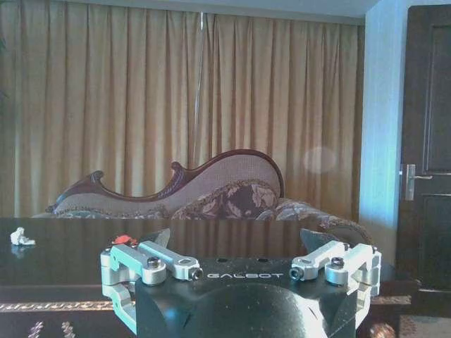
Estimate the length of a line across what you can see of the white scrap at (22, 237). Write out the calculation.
Real span ≈ 3.7 cm
Edges: (22, 227), (22, 245)
Apparent span = 245 - 227 = 18 px
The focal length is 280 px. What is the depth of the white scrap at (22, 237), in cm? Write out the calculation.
Distance from the camera = focal length × real span / apparent span = 280 × 3.7 / 18 = 57.6 cm
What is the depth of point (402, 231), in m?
1.803
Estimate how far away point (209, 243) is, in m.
0.625
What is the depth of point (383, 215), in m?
1.974
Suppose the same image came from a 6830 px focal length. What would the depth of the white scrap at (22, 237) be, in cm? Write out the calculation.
Distance from the camera = focal length × real span / apparent span = 6830 × 3.7 / 18 = 1403.9 cm
